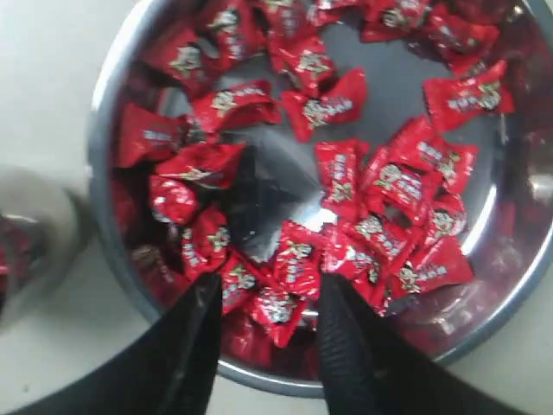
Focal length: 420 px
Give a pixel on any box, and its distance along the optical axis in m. No box visible
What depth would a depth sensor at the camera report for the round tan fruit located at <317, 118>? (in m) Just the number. Not in frame
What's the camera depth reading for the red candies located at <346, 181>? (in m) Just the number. 0.216
